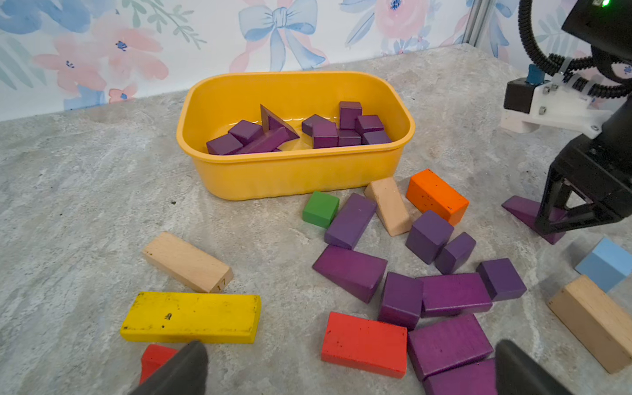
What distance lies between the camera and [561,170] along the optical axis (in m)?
0.229

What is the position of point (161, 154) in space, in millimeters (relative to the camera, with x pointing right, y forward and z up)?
(-181, 380, 49)

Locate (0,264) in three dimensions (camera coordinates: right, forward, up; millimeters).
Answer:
(-258, 285, -50)

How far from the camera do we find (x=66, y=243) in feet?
0.977

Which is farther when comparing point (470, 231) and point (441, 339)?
point (470, 231)

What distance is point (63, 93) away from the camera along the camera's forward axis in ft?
1.497

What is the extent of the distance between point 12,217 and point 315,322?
303 millimetres

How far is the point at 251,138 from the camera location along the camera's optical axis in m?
0.351

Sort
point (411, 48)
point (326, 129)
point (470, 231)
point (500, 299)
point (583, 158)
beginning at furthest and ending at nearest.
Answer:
1. point (411, 48)
2. point (326, 129)
3. point (470, 231)
4. point (500, 299)
5. point (583, 158)

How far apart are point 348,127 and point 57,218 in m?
0.319

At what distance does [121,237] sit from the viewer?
0.301 meters

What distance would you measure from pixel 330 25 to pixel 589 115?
465 mm

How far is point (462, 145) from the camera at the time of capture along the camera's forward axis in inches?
15.69

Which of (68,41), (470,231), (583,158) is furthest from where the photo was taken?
(68,41)

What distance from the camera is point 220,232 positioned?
0.303 metres

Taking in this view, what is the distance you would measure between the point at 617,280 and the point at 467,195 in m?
0.149

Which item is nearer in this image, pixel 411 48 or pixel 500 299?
pixel 500 299

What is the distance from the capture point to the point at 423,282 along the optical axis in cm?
24.5

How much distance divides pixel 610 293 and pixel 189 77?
0.609 meters

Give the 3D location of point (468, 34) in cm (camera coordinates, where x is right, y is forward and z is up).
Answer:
(39.4, 70.6, 39.3)

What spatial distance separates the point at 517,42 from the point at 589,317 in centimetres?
64.8

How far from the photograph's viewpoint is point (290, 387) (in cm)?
21.6

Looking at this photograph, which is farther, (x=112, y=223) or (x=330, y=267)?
(x=112, y=223)
